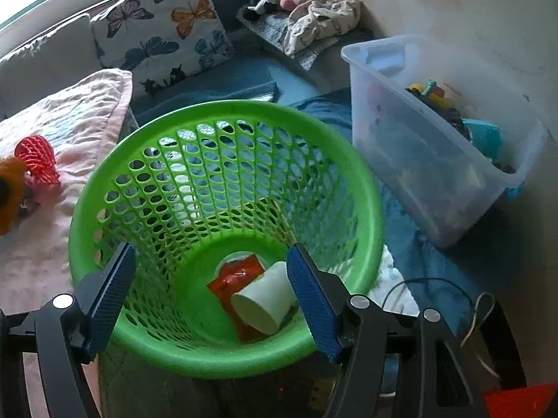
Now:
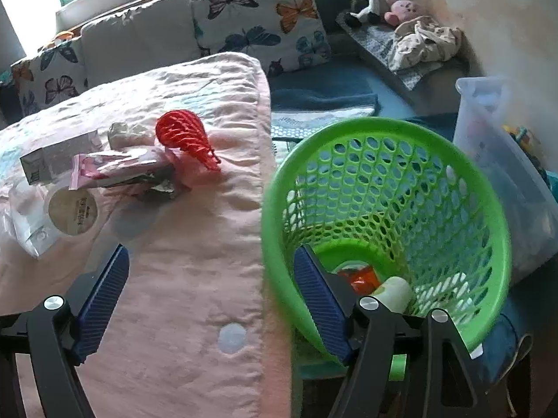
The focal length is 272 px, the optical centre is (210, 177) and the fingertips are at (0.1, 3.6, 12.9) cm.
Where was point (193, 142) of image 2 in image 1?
[32, 162]
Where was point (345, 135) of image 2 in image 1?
[171, 128]
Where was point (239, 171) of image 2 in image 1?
[72, 181]
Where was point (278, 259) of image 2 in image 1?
[78, 257]
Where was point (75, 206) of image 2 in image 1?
out of view
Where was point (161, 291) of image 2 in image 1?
[14, 291]
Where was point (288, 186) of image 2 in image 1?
[104, 189]
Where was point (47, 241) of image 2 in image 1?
out of view
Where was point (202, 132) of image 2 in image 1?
[45, 152]
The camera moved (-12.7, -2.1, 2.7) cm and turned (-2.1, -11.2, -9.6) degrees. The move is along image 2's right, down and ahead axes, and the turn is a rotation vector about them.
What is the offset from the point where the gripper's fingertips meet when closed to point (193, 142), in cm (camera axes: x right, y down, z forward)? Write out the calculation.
Same point in image 1: (32, 162)
Lens distortion: too large to triangulate
Estimated depth ≈ 27.0 cm
Right of the camera = (x - centre x) * depth / focal length = (193 - 210) * 27.0 / 272 = -1.7 cm
Down from the camera = (y - centre y) * depth / focal length = (142 - 177) * 27.0 / 272 = -3.5 cm
From the fingertips = (right, down, depth) - fingertips = (-1.7, -3.5, 27.0) - (0.1, 3.6, 12.9) = (-1.8, -7.1, 14.1) cm
Is that point where the fingertips would close? no
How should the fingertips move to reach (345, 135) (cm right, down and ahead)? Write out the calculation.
Same point in image 1: (171, 128)
Lens distortion: too large to triangulate
Estimated depth ≈ 27.4 cm
Right of the camera ≈ 15.0 cm
Down from the camera ≈ -4.7 cm
From the fingertips = (right, down, depth) - fingertips = (15.0, -4.7, 27.4) - (0.1, 3.6, 12.9) = (14.9, -8.3, 14.5) cm
Is that point where the fingertips would close? no
